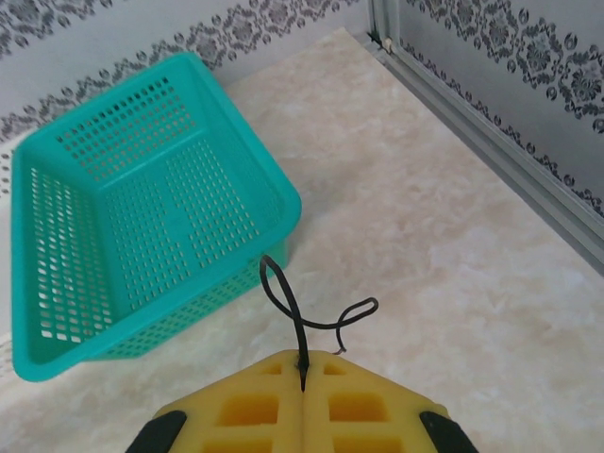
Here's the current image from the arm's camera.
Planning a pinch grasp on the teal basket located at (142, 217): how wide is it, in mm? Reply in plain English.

The teal basket located at (142, 217): about 261 millimetres.

